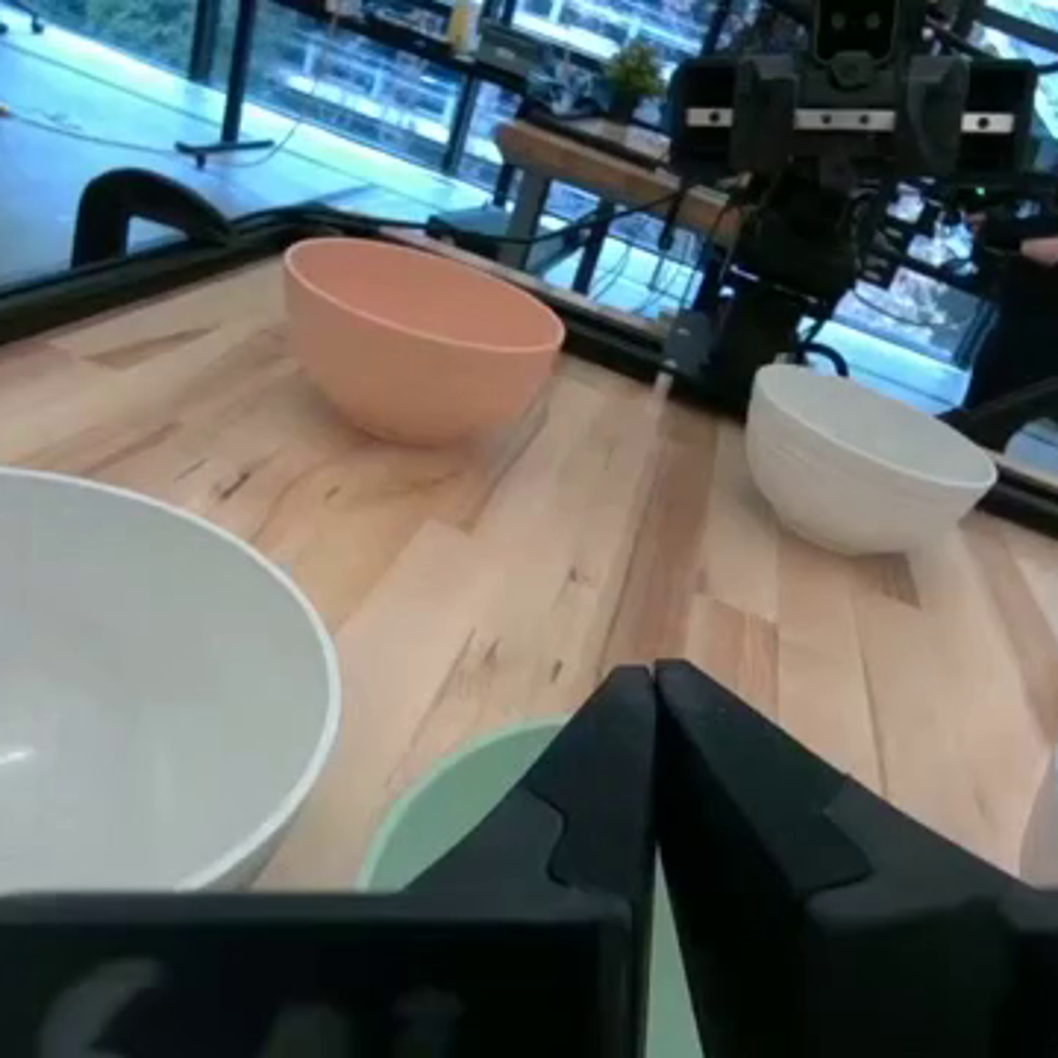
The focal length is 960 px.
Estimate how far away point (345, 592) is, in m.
0.378
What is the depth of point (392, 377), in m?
0.455
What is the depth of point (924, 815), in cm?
37.0
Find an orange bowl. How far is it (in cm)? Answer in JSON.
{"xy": [421, 339], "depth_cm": 44.0}
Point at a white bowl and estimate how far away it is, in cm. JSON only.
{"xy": [874, 474], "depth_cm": 50.3}
